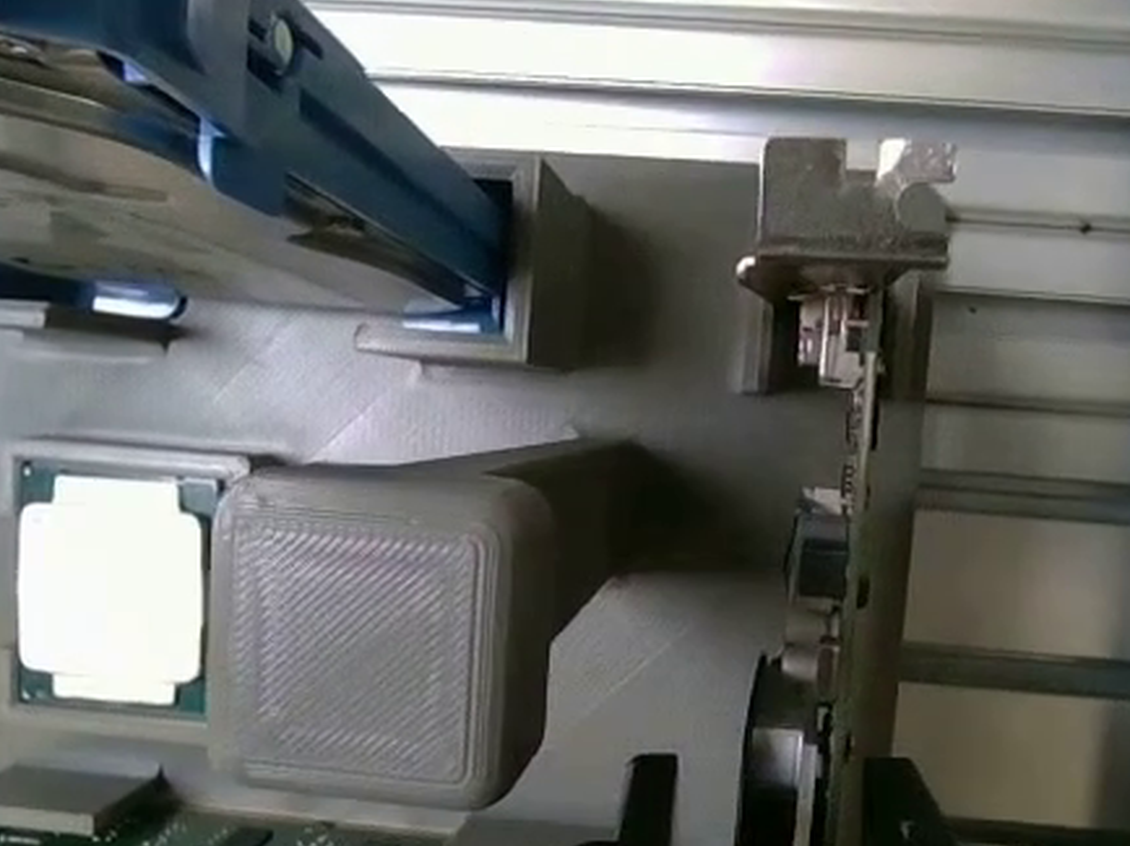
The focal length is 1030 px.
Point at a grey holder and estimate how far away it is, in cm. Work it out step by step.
Position in the image: (381, 618)
Edge pixels: (403, 802), (423, 467)
Size in pixels = sqrt((423 - 403)**2 + (802 - 467)**2) = 336 px
True size ~ 2.9 cm
Distance from the camera = focal length * true size / size in pixels = 1030 * 2.9 / 336 = 8.9 cm
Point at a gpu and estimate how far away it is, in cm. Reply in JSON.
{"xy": [860, 540], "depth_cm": 15.3}
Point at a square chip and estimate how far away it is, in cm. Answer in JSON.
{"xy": [110, 600], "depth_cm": 22.0}
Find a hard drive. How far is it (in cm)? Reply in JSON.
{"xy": [199, 97], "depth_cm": 8.5}
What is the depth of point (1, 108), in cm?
8.7
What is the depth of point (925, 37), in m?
0.223
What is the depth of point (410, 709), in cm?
8.7
